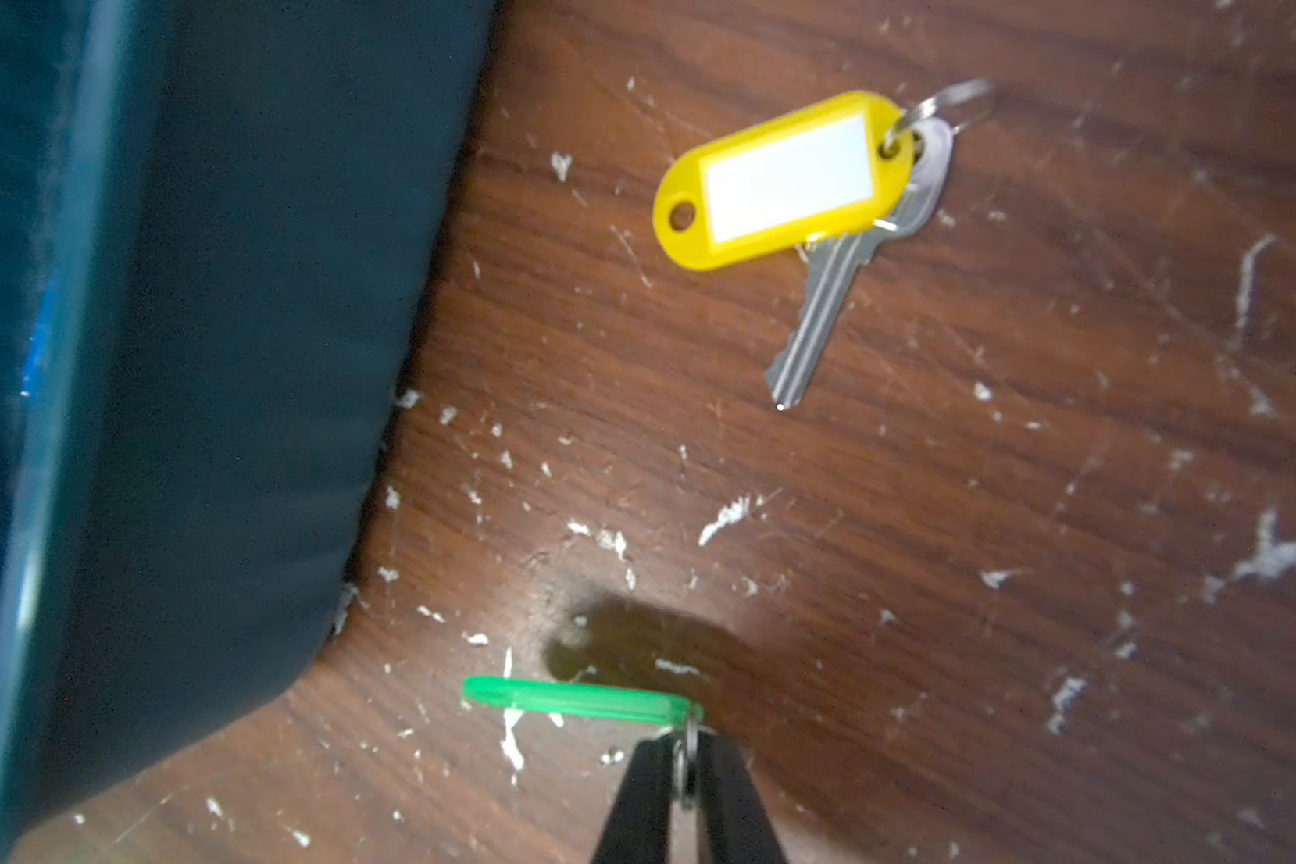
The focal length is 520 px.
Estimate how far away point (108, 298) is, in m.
0.066
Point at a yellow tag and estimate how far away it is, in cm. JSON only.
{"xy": [795, 180], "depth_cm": 9.7}
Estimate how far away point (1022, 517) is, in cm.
9.3
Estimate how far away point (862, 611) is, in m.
0.101
